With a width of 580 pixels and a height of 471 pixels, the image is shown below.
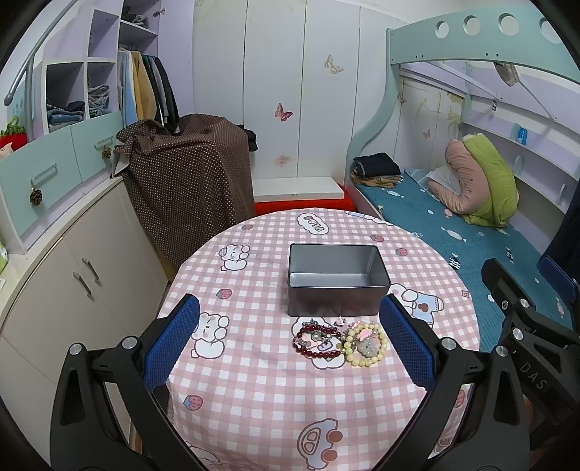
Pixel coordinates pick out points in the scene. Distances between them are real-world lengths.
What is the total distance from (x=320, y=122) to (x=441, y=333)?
4.920 feet

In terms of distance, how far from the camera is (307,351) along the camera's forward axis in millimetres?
264

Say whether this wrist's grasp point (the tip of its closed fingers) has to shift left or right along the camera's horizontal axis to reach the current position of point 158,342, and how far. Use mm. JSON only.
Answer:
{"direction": "left", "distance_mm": 49}

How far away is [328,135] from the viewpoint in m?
1.489

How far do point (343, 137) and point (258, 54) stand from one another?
0.858 m

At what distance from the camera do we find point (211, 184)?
0.809 meters

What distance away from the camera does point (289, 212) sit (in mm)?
570

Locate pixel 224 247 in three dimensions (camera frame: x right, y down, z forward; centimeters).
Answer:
(-13.8, 2.9, 45.2)

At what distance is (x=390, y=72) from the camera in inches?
46.72

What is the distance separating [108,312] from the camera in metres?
0.577

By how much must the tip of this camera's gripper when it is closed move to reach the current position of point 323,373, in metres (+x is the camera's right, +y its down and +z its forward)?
(0.042, 0.143, 0.109)

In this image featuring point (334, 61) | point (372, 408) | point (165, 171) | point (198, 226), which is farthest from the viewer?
point (334, 61)

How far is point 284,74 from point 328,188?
85.3 centimetres

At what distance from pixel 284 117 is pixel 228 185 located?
83.9 cm

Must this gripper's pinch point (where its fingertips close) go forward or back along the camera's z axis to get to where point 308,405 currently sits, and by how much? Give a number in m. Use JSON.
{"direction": "forward", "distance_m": 0.072}

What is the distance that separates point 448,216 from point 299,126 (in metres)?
1.168

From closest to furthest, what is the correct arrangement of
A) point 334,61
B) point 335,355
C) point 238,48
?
point 335,355 → point 238,48 → point 334,61

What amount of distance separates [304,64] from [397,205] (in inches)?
43.71

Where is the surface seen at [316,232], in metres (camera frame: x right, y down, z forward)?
(0.059, -0.003, 0.502)

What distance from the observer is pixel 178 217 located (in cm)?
88.9

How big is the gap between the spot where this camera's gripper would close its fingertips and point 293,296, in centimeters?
16.6

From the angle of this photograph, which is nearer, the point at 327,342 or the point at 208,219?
the point at 327,342

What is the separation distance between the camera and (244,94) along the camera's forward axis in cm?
125.9

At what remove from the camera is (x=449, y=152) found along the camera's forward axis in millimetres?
1223

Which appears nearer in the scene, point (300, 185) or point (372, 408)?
point (372, 408)

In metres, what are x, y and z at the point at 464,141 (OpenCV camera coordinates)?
(1.202, -0.632, 1.090)
